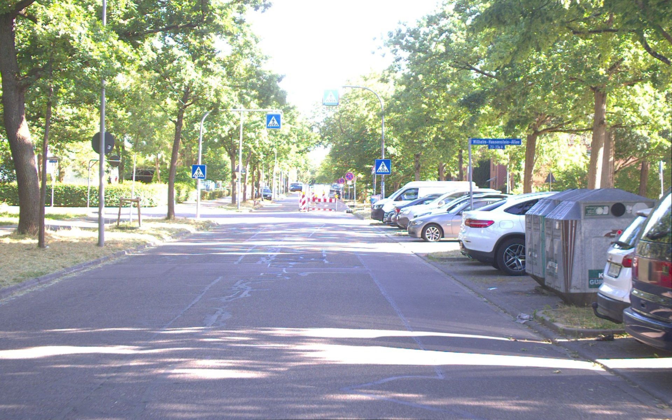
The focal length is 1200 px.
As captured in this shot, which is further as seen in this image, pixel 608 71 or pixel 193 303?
pixel 608 71

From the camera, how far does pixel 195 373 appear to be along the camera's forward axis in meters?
9.97

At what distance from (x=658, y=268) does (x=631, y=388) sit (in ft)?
3.30

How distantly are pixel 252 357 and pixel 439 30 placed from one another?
144 feet

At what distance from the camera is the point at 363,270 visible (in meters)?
23.7

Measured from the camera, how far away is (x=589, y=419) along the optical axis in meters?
8.38

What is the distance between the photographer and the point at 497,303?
58.5 feet

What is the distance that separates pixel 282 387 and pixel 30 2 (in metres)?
26.8

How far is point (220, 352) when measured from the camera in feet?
37.3

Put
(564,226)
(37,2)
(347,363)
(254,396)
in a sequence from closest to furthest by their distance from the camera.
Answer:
(254,396)
(347,363)
(564,226)
(37,2)

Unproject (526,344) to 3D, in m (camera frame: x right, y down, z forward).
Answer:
(2.06, 1.48, 12.86)

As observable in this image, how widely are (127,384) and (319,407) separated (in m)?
1.86

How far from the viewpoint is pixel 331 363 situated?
10.6 meters

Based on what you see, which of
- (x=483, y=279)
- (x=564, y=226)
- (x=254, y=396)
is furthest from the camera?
(x=483, y=279)

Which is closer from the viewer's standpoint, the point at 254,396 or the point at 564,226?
the point at 254,396

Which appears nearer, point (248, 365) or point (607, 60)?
point (248, 365)

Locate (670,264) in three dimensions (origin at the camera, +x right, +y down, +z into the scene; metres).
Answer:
(2.64, 0.46, 9.42)

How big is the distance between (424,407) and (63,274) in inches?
575

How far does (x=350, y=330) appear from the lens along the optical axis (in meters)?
13.4

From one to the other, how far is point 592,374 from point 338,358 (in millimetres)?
2273

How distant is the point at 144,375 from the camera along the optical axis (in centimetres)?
1007

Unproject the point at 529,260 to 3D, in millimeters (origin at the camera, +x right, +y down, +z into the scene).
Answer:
(3782, 1059, 23136)

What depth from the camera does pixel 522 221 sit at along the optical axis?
76.0 feet
